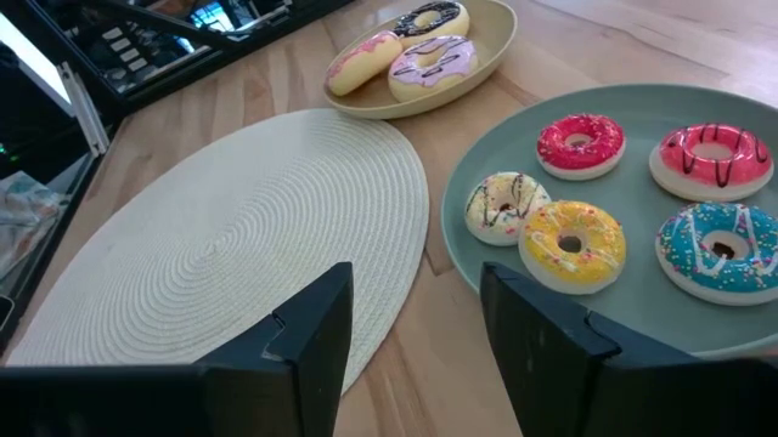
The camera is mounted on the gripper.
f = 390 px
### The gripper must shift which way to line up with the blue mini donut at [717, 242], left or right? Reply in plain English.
My answer: right.

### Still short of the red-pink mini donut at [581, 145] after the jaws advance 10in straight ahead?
No.

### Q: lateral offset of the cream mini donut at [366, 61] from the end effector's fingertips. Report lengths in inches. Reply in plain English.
Best guess: 1in left.

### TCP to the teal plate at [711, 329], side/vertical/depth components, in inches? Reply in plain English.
The move is 5in right, 2in down and 1in forward.

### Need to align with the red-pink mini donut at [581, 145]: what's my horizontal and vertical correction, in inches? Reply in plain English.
Slide 4in right and 1in up.

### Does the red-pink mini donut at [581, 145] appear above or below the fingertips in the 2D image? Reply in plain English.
The red-pink mini donut at [581, 145] appears above the fingertips in the 2D image.

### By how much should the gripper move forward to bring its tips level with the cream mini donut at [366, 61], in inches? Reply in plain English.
Something like 11in.

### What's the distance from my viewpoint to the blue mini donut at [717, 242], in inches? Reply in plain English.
Roughly 7in from the viewpoint.

